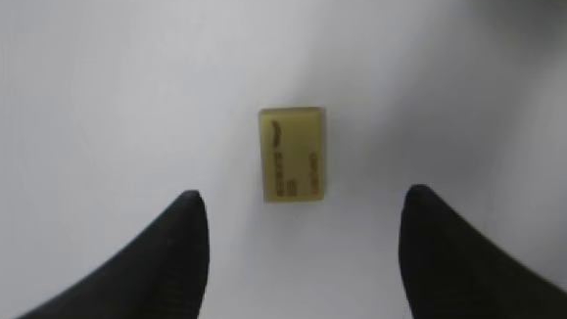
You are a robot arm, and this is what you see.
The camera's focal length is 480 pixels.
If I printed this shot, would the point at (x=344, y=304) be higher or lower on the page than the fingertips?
lower

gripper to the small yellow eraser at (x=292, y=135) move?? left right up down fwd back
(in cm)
0.4 centimetres to the left, 0.5 centimetres up, 4.2 centimetres forward

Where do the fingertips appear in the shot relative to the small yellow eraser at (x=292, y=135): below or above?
below

